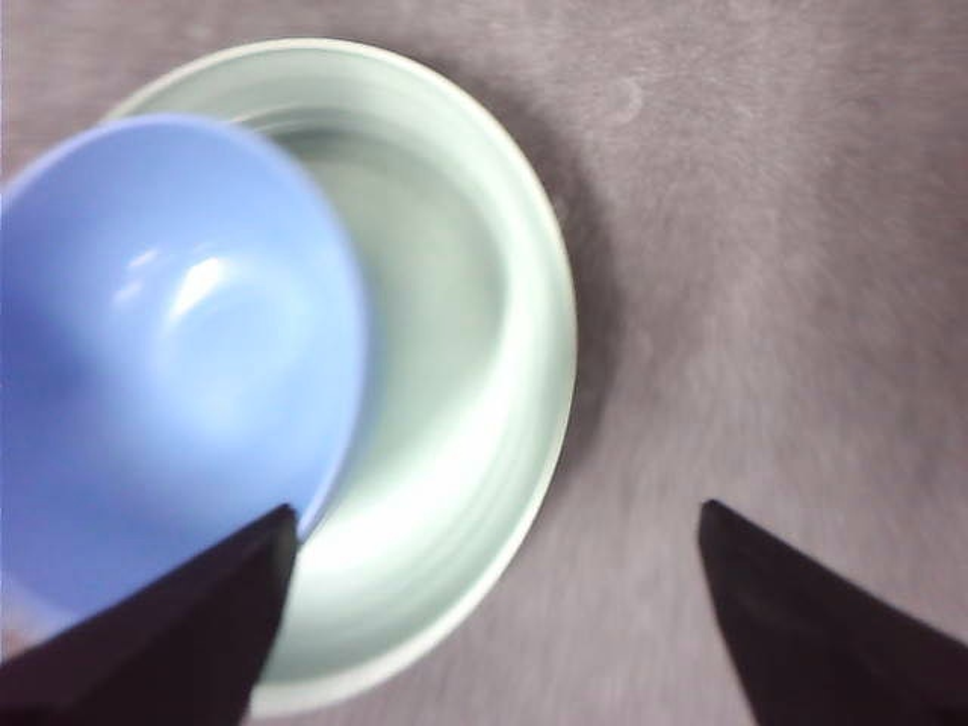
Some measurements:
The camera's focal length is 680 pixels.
- EE-frame delta to the green plate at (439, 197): left by 1.9 centimeters, up by 4.2 centimeters, forward by 12.1 centimeters
- the blue bowl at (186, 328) left/right of gripper: left
- jaw tips to the blue bowl forward along the tool axis: 12.6 centimeters
